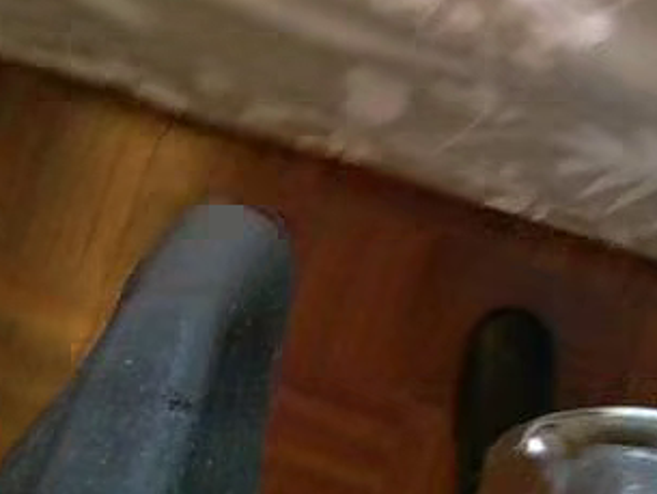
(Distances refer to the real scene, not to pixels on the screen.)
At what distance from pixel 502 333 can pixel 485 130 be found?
346mm

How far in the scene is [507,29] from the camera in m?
0.28

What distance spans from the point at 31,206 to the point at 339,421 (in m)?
0.30

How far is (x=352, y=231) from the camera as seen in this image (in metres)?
0.69

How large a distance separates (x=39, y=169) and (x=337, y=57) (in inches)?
18.40

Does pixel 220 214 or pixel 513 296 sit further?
pixel 513 296

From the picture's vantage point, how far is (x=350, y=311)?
0.69 meters

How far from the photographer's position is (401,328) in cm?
68.6

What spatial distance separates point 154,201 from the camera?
2.316ft

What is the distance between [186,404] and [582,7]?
23.3 cm

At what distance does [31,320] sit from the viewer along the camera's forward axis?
0.73 meters

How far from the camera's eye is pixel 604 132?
31.0 centimetres

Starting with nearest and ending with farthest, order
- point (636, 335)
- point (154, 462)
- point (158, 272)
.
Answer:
1. point (154, 462)
2. point (158, 272)
3. point (636, 335)

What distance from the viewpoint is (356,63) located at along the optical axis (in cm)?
32.1

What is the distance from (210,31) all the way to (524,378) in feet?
1.36

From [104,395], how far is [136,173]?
65.9 cm

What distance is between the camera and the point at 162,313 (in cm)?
7.5

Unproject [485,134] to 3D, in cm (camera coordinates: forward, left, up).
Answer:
(34.5, -6.4, 4.5)

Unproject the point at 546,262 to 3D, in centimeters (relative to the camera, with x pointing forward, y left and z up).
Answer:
(66.1, -16.9, -1.2)

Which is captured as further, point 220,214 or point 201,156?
point 201,156

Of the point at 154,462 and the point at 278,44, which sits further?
the point at 278,44

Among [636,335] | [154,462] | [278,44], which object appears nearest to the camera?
[154,462]

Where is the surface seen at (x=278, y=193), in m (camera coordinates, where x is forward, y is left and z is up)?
(0.691, 0.038, 0.043)
